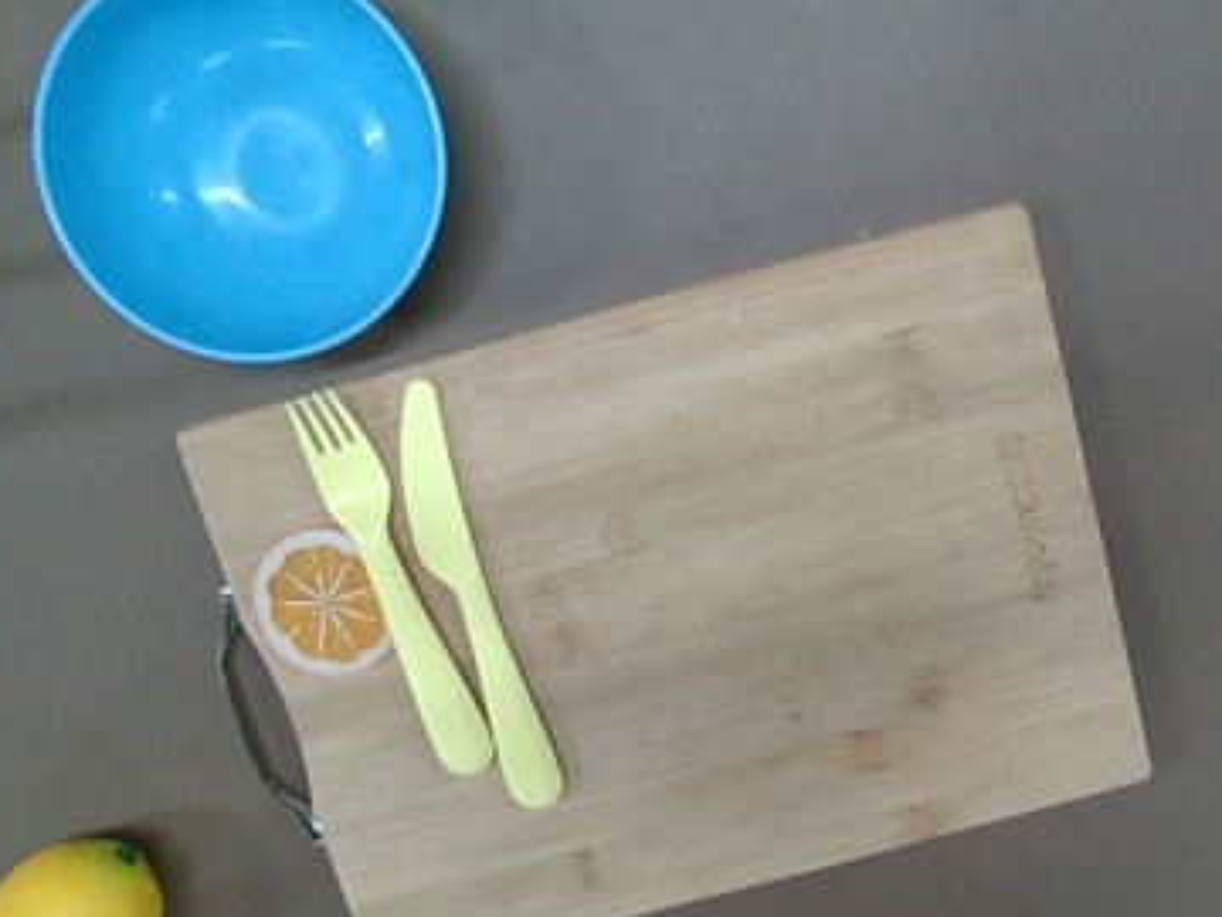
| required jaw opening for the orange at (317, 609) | 4 centimetres |
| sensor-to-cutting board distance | 50 centimetres |
